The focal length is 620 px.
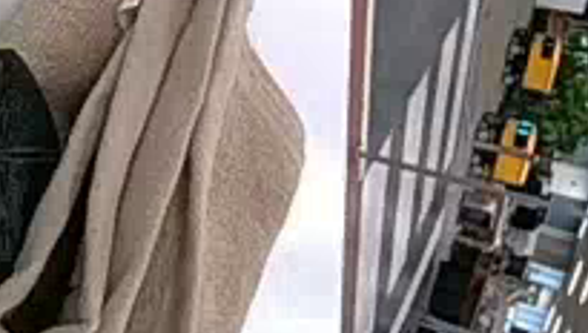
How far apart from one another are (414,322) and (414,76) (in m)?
4.644

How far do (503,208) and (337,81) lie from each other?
8526 mm

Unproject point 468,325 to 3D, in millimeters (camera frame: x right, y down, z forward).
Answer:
(2584, 2365, 9391)

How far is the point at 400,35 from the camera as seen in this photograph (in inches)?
158.55

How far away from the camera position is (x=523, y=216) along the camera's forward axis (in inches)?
434.29

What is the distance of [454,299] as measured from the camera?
30.882ft

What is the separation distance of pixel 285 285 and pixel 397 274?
5577 mm

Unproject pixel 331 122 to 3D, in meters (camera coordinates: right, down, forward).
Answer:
(0.030, -0.037, 0.523)

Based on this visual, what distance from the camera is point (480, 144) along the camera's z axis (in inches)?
318.51

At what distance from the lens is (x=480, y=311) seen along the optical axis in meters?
10.007

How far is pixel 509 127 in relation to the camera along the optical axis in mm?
8142

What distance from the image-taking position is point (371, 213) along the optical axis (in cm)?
436.9

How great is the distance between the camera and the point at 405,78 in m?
4.411

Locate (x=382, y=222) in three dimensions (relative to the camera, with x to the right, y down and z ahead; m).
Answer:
(0.676, 0.429, 4.837)

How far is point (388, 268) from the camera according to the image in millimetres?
5450
